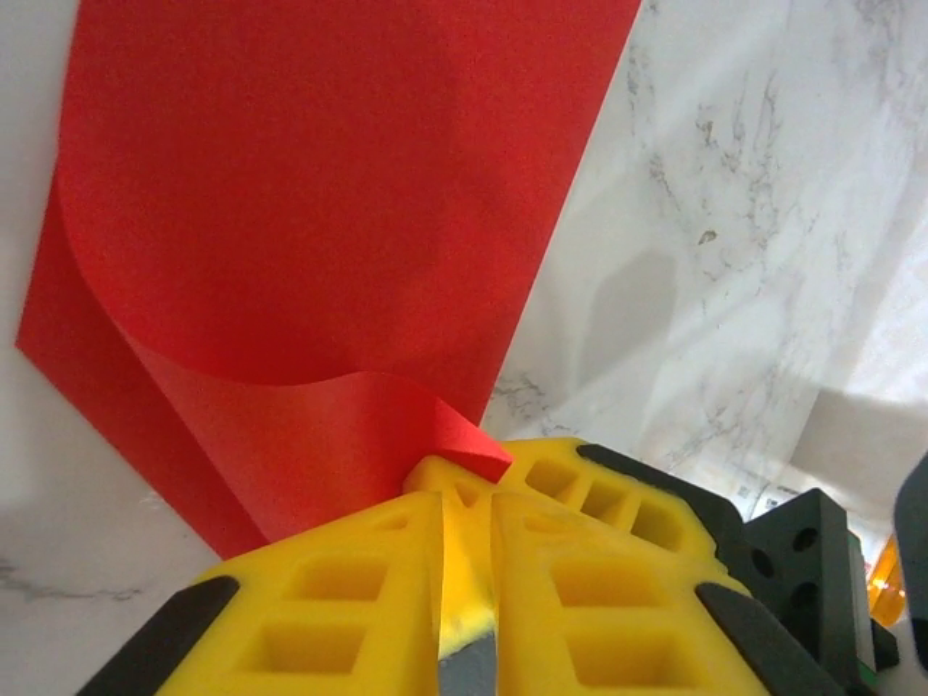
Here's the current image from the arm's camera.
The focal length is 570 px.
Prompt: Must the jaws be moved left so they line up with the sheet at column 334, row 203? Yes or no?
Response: Yes.

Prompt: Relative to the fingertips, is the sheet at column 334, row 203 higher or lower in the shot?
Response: Higher.

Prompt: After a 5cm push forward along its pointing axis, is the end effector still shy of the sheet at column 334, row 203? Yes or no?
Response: No.

